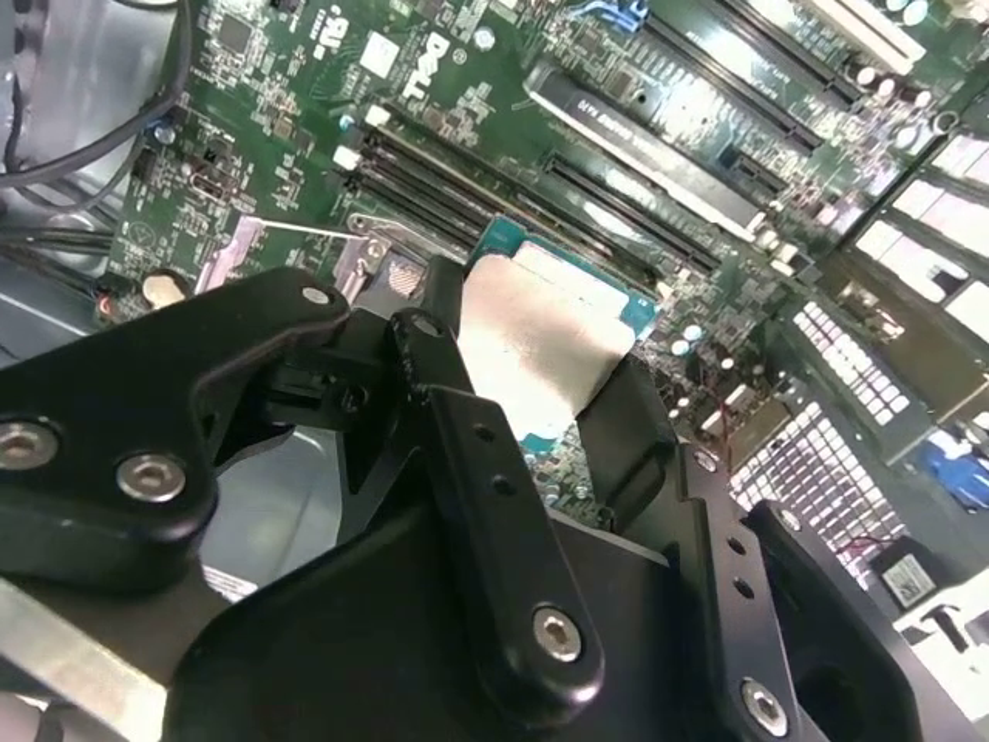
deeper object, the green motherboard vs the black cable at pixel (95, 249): black cable
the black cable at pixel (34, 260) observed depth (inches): 12
